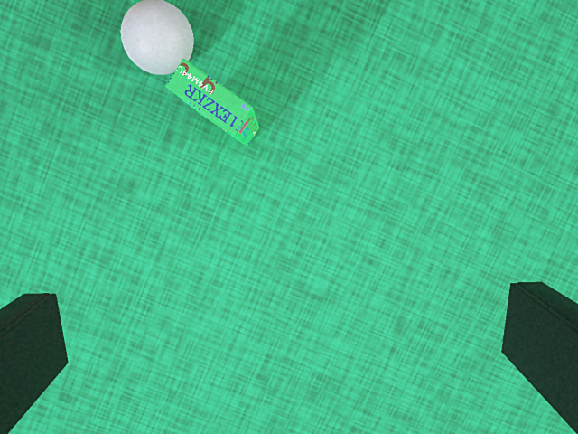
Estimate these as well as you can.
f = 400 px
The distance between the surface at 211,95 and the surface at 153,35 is 0.077 m.
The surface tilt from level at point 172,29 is 39°.
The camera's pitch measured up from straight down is 7°.
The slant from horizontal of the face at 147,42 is 24°.
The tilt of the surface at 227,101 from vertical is 90°.
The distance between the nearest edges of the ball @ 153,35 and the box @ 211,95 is 0.022 m.
